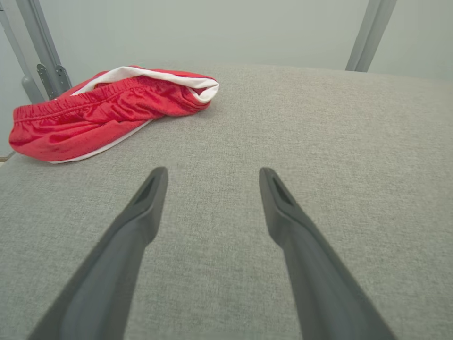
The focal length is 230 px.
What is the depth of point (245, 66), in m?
0.424
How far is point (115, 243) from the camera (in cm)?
6.8
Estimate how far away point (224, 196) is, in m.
0.198
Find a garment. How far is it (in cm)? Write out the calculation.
Position in the image: (68, 128)
Opposite edges: (13, 148), (194, 73)
Apparent size = sqrt((194 - 13)^2 + (148 - 73)^2) = 196 px
True size ≈ 21.4 cm
Depth = focal length * true size / apparent size = 230 * 21.4 / 196 = 25.1 cm
